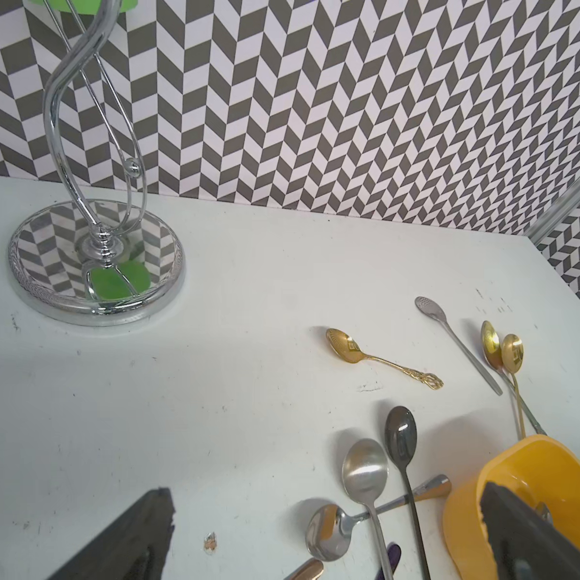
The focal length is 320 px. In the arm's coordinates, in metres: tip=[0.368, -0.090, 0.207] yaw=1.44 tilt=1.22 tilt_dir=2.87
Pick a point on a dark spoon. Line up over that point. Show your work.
Dark spoon: at (401, 431)
Spot straight below the gripper: (219, 569)
Error right in the picture ≈ 0.161 m
Error up in the picture ≈ 0.109 m
Picture right, in the arm's axes = (cos(yaw), sin(yaw)) = (cos(1.44), sin(1.44)) = (0.130, 0.991)
Picture up, in the arm's axes = (-sin(yaw), cos(yaw)) = (-0.991, 0.130)
Move = error right × picture right + error up × picture up = 0.161 × (0.130, 0.991) + 0.109 × (-0.991, 0.130) = (-0.087, 0.174) m
Target = tip + move = (0.368, -0.090) + (-0.087, 0.174) = (0.281, 0.084) m
Distance to move = √((-0.087)² + 0.174²) = 0.195 m
Lined up before the move (within 0.02 m)? 0.195 ≥ 0.02, so no
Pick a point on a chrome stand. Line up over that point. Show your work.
Chrome stand: at (97, 261)
Spot straight below the gripper: (219, 569)
Error right in the picture ≈ -0.166 m
Error up in the picture ≈ 0.228 m
Picture right, in the arm's axes = (cos(yaw), sin(yaw)) = (cos(1.44), sin(1.44)) = (0.130, 0.991)
Picture up, in the arm's axes = (-sin(yaw), cos(yaw)) = (-0.991, 0.130)
Move = error right × picture right + error up × picture up = -0.166 × (0.130, 0.991) + 0.228 × (-0.991, 0.130) = (-0.248, -0.135) m
Target = tip + move = (0.368, -0.090) + (-0.248, -0.135) = (0.120, -0.225) m
Distance to move = √((-0.248)² + (-0.135)²) = 0.282 m
Lined up before the move (within 0.02 m)? 0.282 ≥ 0.02, so no
